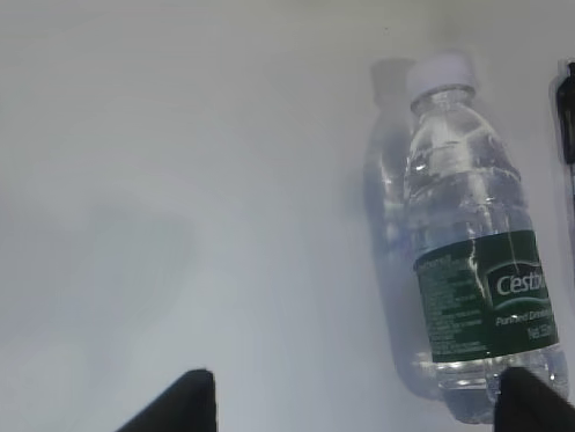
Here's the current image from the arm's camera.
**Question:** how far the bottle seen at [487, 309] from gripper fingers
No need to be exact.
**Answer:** 0.15 m

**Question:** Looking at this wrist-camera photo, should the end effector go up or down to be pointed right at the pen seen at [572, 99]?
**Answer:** Up

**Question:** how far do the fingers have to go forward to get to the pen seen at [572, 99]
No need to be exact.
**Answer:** 0.23 m

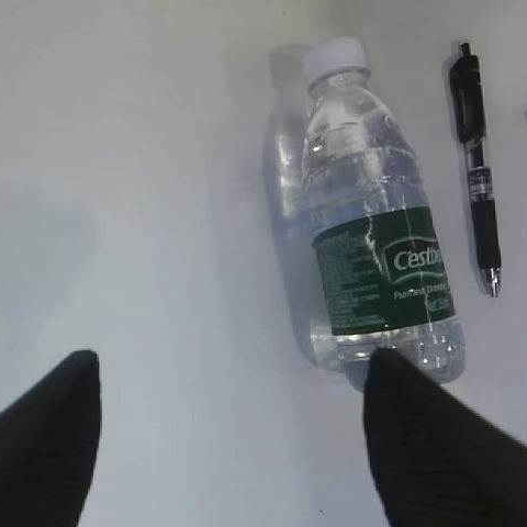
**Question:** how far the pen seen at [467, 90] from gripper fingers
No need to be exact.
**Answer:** 0.27 m

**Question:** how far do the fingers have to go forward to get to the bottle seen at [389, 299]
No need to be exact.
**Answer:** 0.12 m

